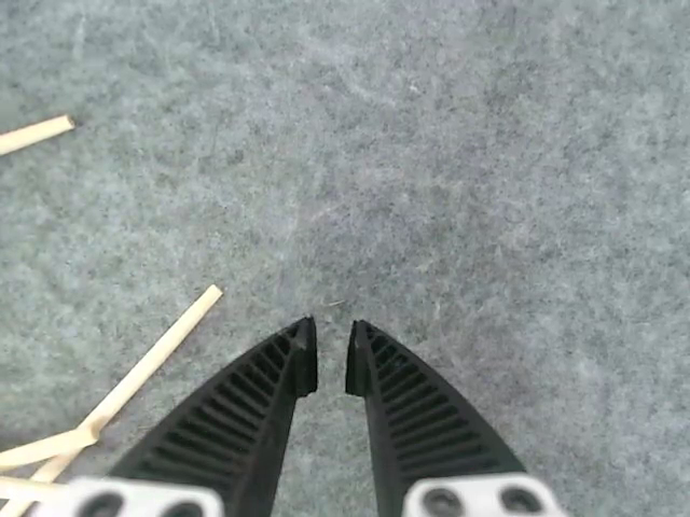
Q1. How long would a straight line from point (452, 320) to point (159, 348) be, in mm? A rough figure will do. Leave out the unit.
A1. 91

Q2. Could you estimate how far point (251, 126) is from the camera, in mm? A rough figure will do. Leave out the unit.
A2. 159

Q3. Determine whether point (159, 348) is located at a distance greater than 70 mm from the camera. (yes/no)
A3. yes

Q4. Please verify whether the lens is less than 70 mm from point (384, 221). (yes/no)
A4. no

